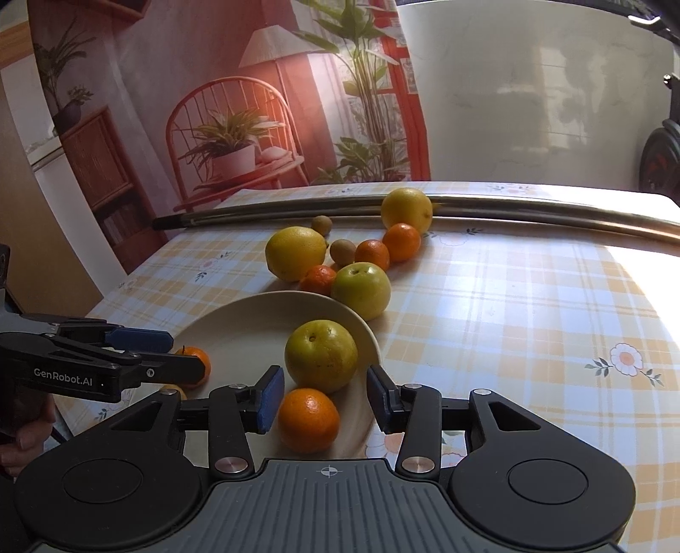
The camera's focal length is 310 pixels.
The camera sees the spot at pixel [60, 358] at a depth of 0.116 m.
From the lens, the spot at pixel [401, 112] is about 0.996 m away.
In camera coordinates, the spot at pixel [106, 417] has a depth of 0.241 m.
Of the two, the spot at pixel [404, 334] and the spot at pixel [140, 64], the farther is the spot at pixel [140, 64].
Measured in 3D, the distance from the spot at pixel [404, 334] to the spot at pixel [140, 64] is 1.055 m.
The distance between the lens and the spot at pixel [281, 296] is 0.271 m.
Taking depth into account, the spot at pixel [60, 358] and the spot at pixel [401, 112] are 1.201 m apart.
